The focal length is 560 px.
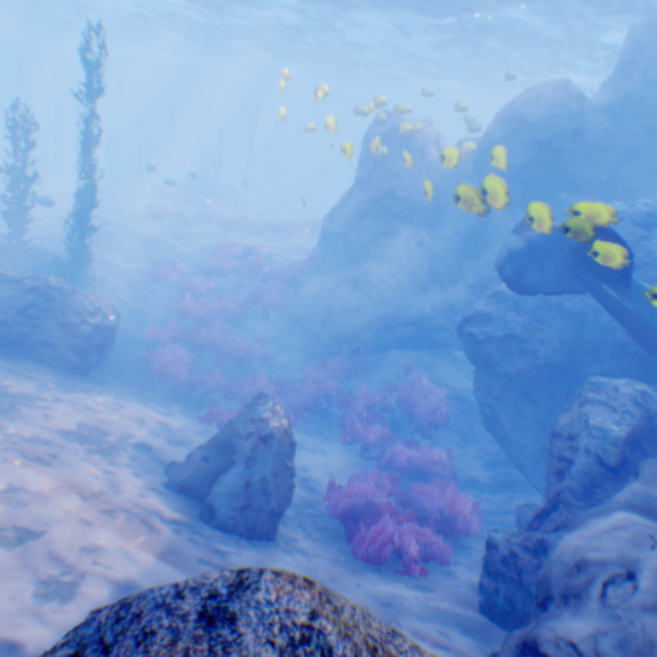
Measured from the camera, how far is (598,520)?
6794 millimetres

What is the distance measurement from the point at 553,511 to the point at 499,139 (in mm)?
13940

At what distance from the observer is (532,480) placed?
12565 mm

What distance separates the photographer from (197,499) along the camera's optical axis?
31.0 feet

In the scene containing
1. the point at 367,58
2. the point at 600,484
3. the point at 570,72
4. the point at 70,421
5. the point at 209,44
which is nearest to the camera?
the point at 600,484

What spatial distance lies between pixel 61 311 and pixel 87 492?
7.87 meters

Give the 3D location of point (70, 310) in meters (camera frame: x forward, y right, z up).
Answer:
(13.92, -6.15, 0.56)

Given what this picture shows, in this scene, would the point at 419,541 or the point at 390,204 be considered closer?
the point at 419,541

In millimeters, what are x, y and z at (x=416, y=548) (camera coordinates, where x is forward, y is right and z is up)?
(9098, 1405, -3316)

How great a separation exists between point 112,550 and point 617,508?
5.80m

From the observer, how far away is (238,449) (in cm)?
928

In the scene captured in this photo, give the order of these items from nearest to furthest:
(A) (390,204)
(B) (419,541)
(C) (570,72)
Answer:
(B) (419,541) → (A) (390,204) → (C) (570,72)

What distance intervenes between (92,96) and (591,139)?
1619 centimetres

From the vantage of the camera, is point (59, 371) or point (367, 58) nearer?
point (59, 371)

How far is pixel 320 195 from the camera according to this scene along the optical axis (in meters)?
62.9

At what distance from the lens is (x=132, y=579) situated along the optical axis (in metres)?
5.76

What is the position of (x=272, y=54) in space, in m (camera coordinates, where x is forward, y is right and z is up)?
(47.32, -4.99, 24.67)

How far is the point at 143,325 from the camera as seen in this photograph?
18.7 metres

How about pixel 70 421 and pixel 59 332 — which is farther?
pixel 59 332

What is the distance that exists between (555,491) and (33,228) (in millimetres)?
22872

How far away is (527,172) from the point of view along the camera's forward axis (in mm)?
18362

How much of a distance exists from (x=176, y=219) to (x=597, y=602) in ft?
94.7

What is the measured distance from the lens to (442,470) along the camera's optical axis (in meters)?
13.6
